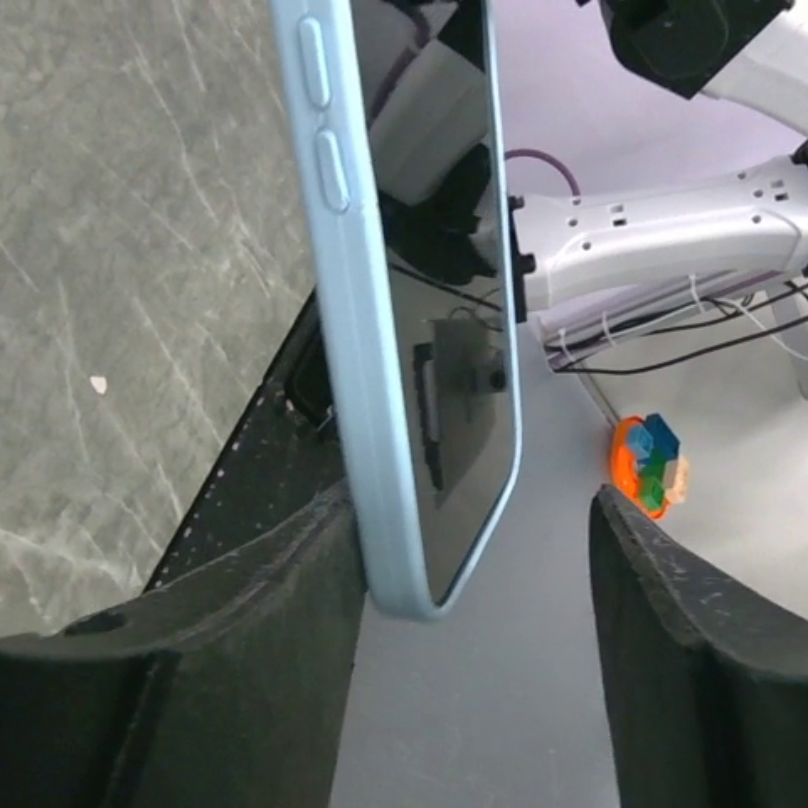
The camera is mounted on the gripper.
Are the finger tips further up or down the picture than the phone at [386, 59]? Down.
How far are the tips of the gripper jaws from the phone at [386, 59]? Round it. 0.08 m.
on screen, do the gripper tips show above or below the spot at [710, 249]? Below.
